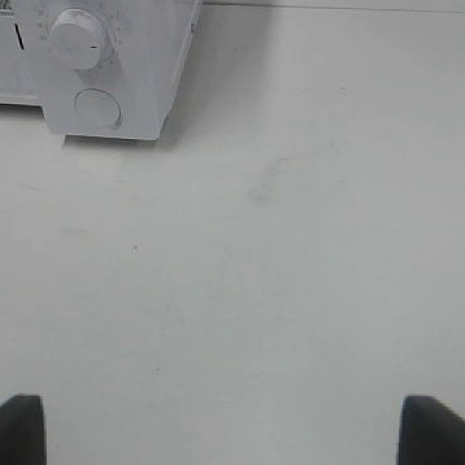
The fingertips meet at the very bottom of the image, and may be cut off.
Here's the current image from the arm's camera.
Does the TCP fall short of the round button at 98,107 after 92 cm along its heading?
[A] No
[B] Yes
[A] No
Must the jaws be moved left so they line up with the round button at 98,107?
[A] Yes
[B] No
[A] Yes
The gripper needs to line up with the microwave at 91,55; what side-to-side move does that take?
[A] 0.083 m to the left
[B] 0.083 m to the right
[A] 0.083 m to the left
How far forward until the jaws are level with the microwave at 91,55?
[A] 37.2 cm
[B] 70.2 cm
[A] 37.2 cm
